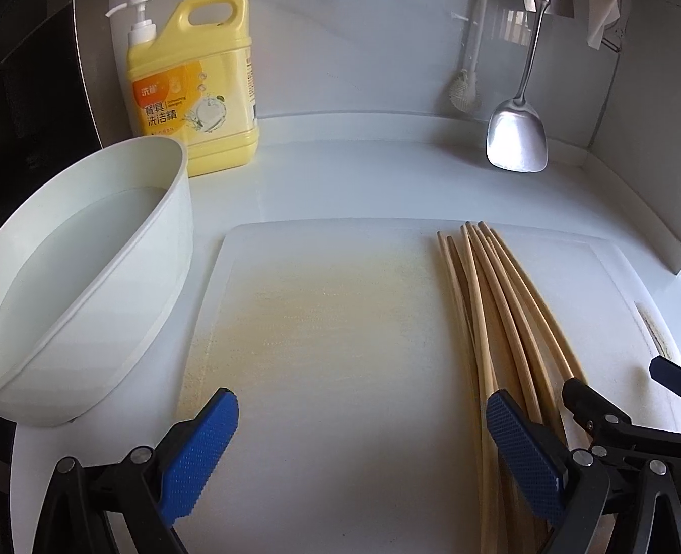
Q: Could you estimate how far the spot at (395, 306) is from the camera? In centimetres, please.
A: 18.2cm
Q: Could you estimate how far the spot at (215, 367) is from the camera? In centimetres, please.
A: 15.6cm
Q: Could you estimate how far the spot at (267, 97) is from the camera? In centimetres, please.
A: 34.5cm
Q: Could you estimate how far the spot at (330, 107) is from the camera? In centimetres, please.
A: 36.5cm
